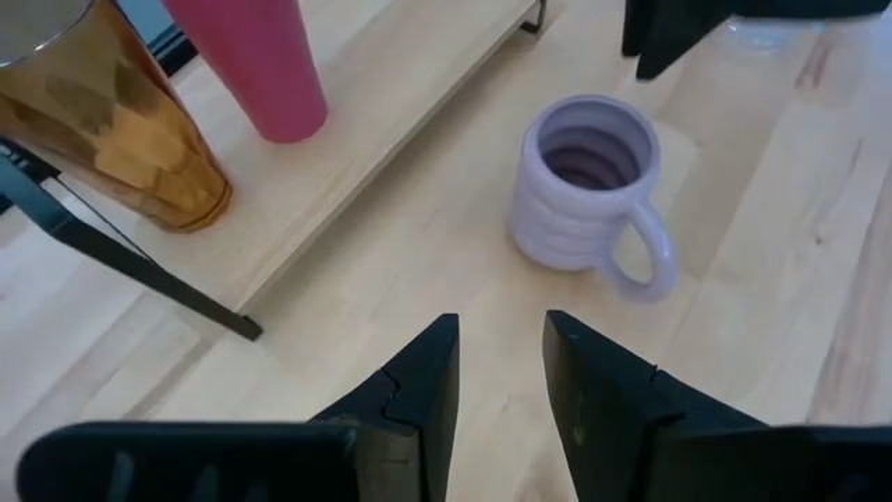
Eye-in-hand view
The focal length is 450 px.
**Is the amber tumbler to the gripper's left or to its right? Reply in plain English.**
The amber tumbler is positioned to the gripper's left.

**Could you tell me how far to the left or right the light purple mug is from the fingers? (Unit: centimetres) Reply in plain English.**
Compared with the fingertips, the light purple mug sits off to the side by 8.9 centimeters to the right.

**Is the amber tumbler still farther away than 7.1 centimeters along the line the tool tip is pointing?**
yes

